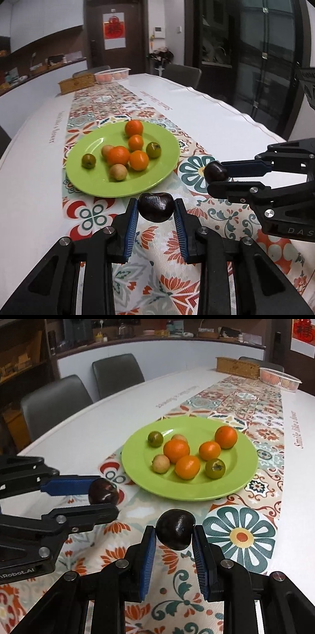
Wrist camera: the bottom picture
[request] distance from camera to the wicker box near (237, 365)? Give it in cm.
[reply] approx. 79.5 cm
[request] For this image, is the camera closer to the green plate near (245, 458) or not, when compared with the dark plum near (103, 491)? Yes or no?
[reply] no
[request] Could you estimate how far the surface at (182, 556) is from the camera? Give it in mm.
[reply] approx. 170 mm
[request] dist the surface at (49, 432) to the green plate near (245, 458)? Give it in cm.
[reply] approx. 50.7 cm
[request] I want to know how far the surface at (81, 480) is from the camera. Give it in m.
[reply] approx. 0.145 m
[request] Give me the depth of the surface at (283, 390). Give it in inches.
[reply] approx. 26.6 in
